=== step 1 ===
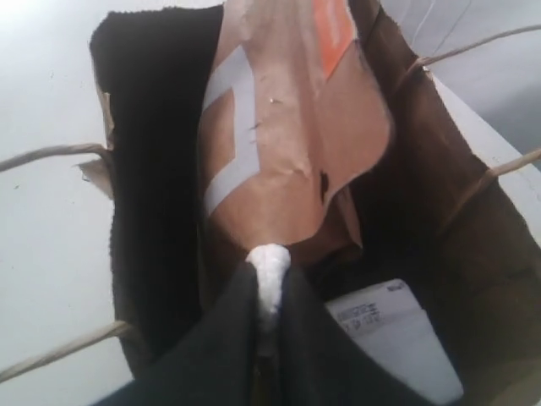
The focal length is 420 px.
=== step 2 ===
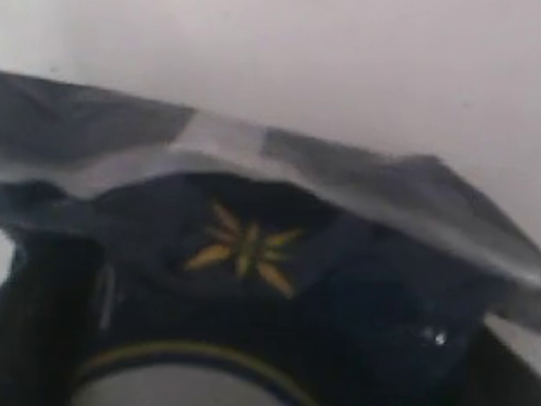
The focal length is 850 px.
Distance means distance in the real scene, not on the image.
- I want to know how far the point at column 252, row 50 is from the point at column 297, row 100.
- Close to 0.009 meters.
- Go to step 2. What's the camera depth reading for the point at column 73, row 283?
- The camera is 0.107 meters from the point at column 73, row 283.
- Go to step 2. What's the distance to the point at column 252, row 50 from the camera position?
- The camera is 0.115 meters from the point at column 252, row 50.
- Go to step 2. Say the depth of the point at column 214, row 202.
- 0.093 meters from the camera.
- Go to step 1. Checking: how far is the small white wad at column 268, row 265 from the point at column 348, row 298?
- It's about 0.046 meters.
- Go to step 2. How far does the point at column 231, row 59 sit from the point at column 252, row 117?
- Approximately 0.009 meters.
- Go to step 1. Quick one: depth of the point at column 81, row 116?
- That's 0.477 meters.
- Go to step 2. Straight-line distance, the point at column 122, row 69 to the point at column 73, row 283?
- 0.031 meters or so.
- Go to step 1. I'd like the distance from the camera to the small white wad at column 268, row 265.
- Around 0.112 meters.
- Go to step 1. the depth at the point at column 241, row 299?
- About 0.094 meters from the camera.
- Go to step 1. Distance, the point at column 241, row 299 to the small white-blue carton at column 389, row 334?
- Roughly 0.070 meters.
